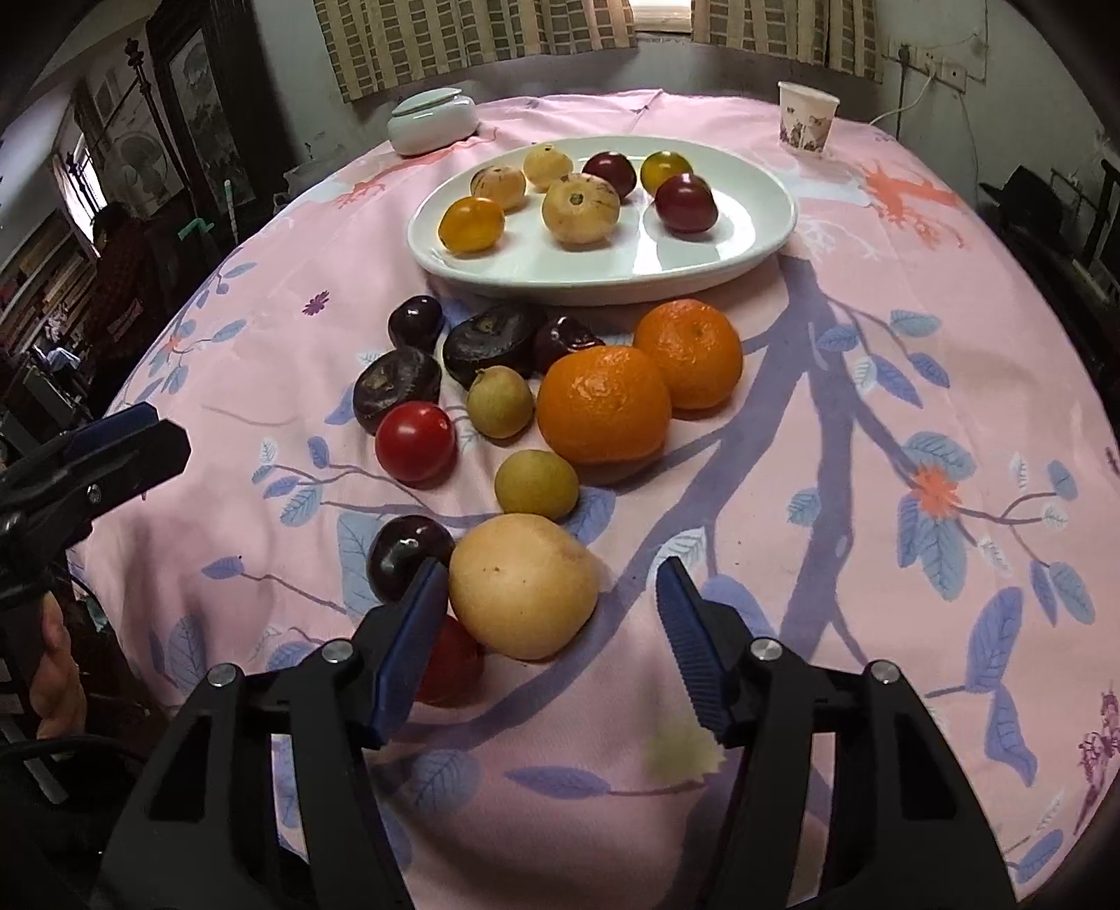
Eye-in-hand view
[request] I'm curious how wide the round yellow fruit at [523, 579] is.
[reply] The estimated width of the round yellow fruit at [523, 579] is 4.3cm.
